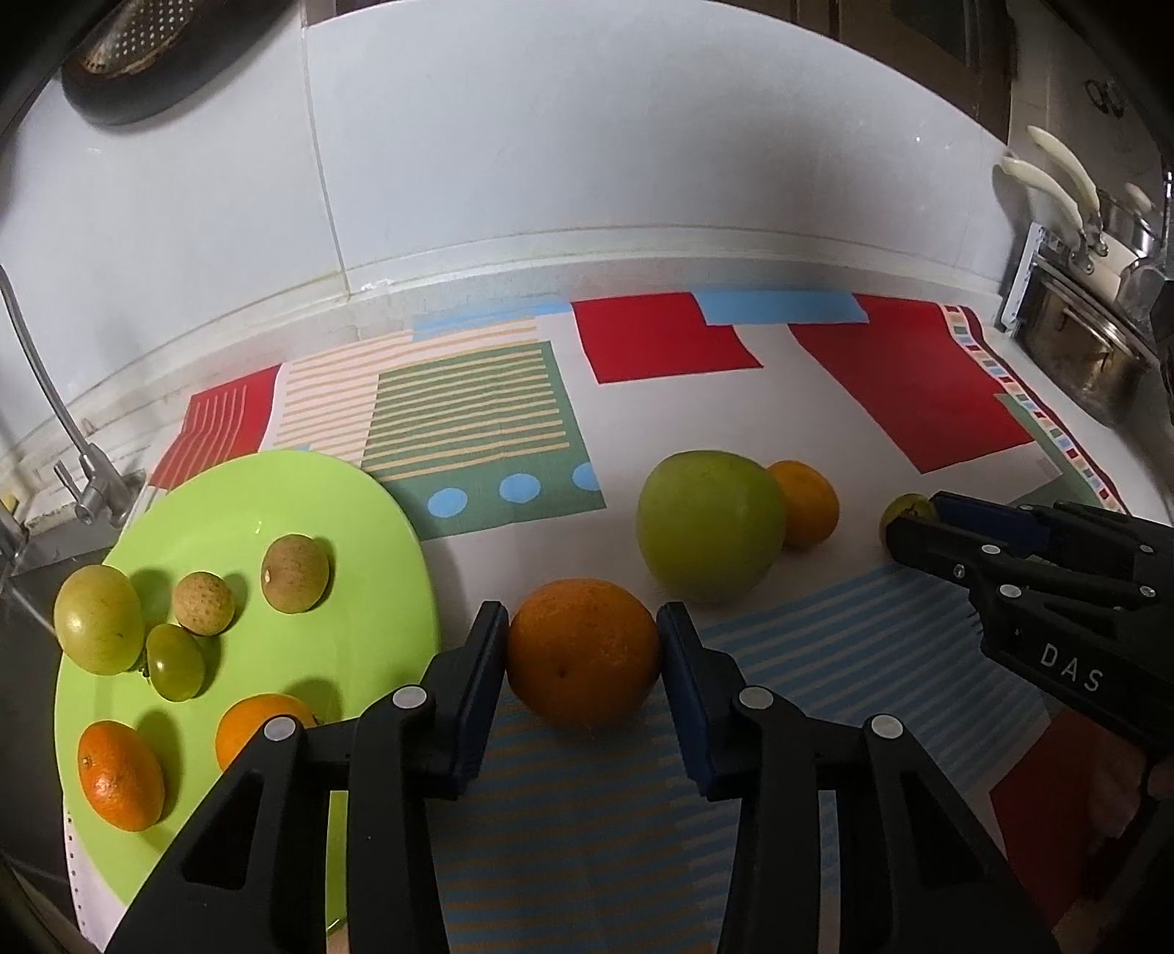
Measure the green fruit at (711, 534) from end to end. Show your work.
Actual size ≈ 4.7 cm
Opposite edges: (711, 450), (711, 602)
Size in the image = 602 - 450 = 152 px
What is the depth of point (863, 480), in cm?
19.1
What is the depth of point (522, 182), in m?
0.23
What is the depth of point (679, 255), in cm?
28.1
